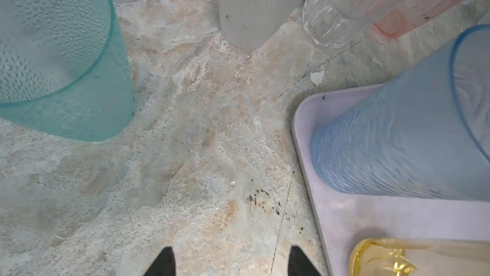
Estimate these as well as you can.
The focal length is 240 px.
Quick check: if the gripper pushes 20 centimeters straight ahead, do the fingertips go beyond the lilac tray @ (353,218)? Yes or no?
Yes.
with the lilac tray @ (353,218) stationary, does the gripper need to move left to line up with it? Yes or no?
No.
